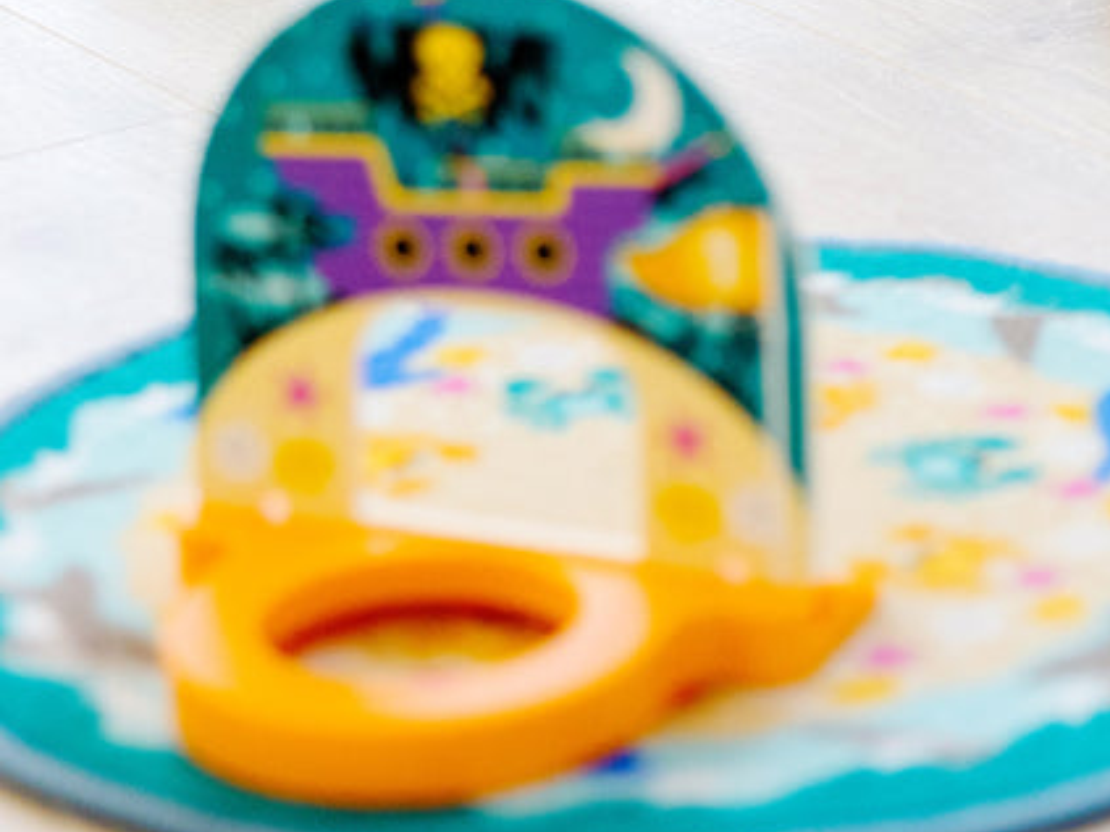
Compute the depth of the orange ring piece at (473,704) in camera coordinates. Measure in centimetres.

115.5 cm.

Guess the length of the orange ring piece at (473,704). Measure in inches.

6.5 in.

